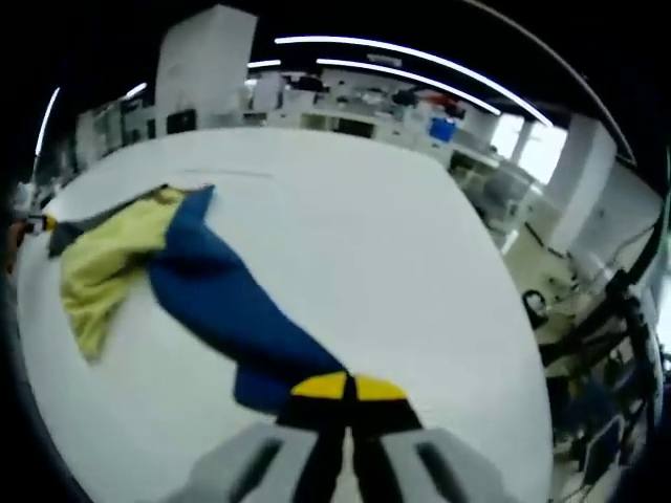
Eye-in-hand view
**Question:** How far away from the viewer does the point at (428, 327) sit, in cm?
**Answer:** Roughly 19.2 cm

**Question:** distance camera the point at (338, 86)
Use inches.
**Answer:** Roughly 166.9 in

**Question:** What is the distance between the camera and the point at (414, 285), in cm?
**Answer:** Roughly 23.0 cm

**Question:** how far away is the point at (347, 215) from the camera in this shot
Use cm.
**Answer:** Roughly 31.3 cm

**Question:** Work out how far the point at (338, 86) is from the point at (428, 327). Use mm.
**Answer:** Roughly 6357 mm

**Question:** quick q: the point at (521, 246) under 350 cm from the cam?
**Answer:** Yes

